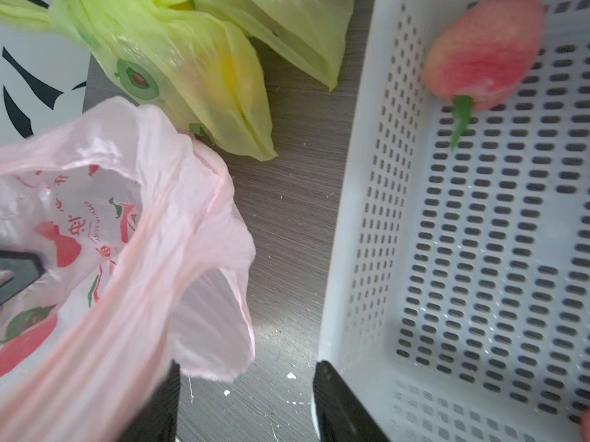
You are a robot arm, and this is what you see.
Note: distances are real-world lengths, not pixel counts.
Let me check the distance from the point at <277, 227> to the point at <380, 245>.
About 5 inches.
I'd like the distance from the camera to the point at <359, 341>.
About 9 inches.
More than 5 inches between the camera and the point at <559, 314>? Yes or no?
Yes.
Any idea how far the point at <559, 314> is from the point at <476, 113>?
About 6 inches.
